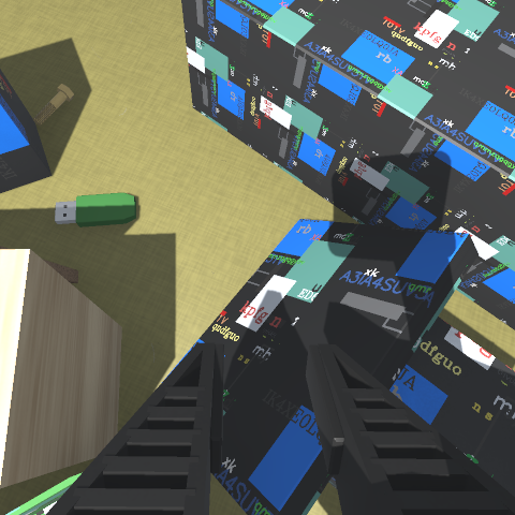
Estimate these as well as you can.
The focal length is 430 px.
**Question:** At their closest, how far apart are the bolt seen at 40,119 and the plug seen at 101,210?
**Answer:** 5.6 cm

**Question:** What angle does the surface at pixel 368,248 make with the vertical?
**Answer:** 41°

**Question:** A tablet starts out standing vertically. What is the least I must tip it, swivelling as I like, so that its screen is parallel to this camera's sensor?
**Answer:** 70°

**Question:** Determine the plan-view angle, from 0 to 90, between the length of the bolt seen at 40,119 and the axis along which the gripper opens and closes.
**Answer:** 57°

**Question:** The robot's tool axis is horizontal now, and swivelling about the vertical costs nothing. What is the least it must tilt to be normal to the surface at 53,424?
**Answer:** 0°

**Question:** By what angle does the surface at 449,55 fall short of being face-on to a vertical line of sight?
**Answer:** 0°

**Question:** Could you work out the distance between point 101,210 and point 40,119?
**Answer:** 7.6 cm

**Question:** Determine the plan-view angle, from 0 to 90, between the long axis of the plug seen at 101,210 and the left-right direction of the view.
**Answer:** 6°

